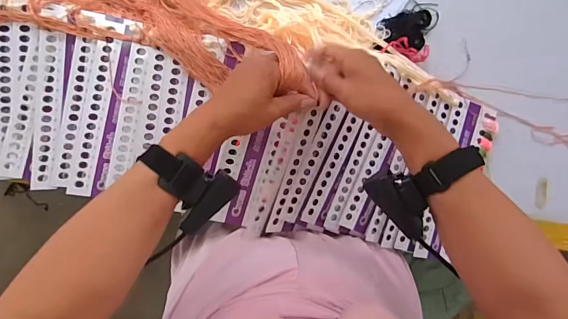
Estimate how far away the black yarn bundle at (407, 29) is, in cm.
56.2
